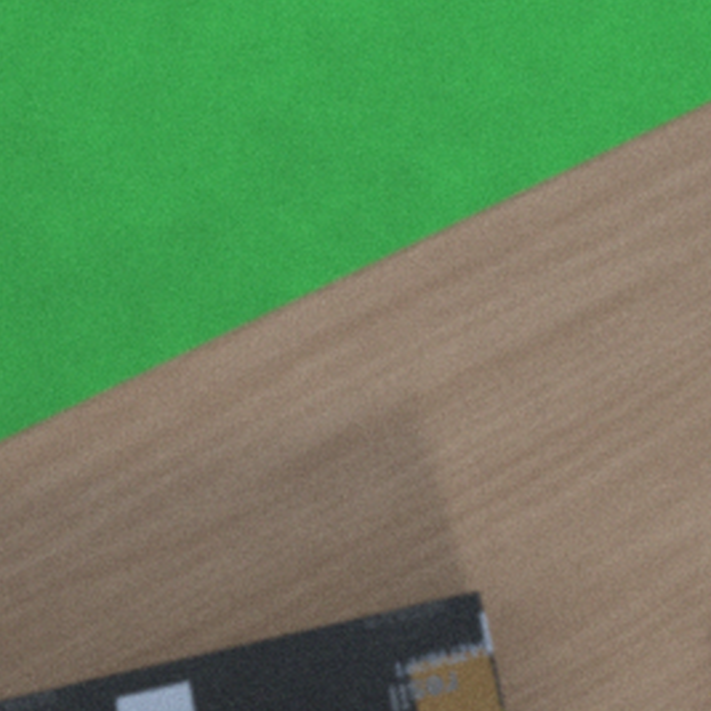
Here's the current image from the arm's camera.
1. What's the distance from my viewpoint to the point at [661, 456]?
(A) 10 in
(B) 5 in
(A) 10 in
2. Determine the distance from the point at [661, 456] to the point at [227, 560].
(A) 8 in
(B) 4 in
(C) 27 in
(D) 14 in
(B) 4 in
3. Let me know the depth of the point at [616, 310].
(A) 17 in
(B) 28 in
(C) 10 in
(C) 10 in
4. Estimate the true distance between the point at [616, 310] and the point at [470, 651].
(A) 8 in
(B) 4 in
(C) 17 in
(B) 4 in
